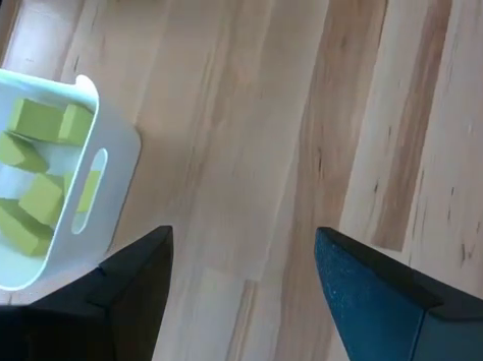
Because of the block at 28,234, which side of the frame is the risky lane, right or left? left
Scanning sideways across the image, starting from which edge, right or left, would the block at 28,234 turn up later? right
